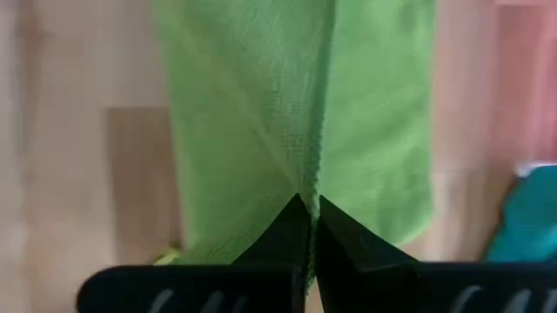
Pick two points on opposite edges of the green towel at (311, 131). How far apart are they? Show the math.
True span ≈ 17.7 cm
Opposite edges: (173, 131), (428, 131)
Span in pixels = 428 − 173 = 255 px
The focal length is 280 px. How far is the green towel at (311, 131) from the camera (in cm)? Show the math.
Depth = focal length × true span / span in pixels = 280 × 17.7 / 255 = 19.4 cm
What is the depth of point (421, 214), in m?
0.209
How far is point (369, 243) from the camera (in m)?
0.066
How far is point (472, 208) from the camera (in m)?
0.214
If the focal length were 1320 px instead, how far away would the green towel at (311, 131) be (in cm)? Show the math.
Depth = focal length × true span / span in pixels = 1320 × 17.7 / 255 = 91.6 cm
